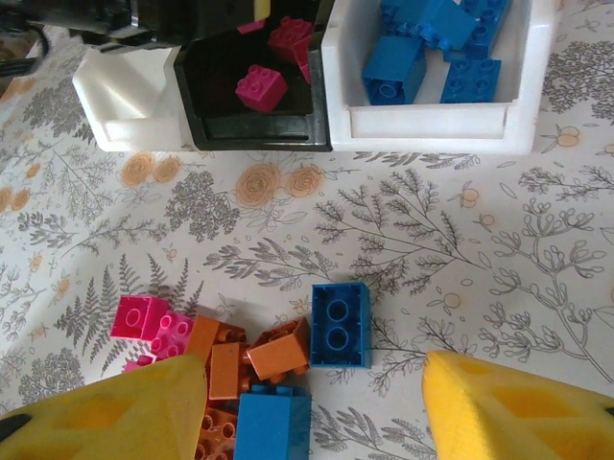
If the pink brick at pixel (263, 88) and the orange-brown brick at pixel (280, 352) were towed in a line straight toward the camera, would the orange-brown brick at pixel (280, 352) be in front?
[a] yes [b] no
[a] yes
If the gripper always grabs whichever remaining object is closest to the camera, would it grab the pink brick at pixel (263, 88) earlier than the orange-brown brick at pixel (280, 352)?
[a] no [b] yes
[a] no
If this photo were turned upside down, which would then appear higher in it: the blue brick at pixel (340, 306) or the pink brick at pixel (263, 88)?
[a] the blue brick [b] the pink brick
[a] the blue brick
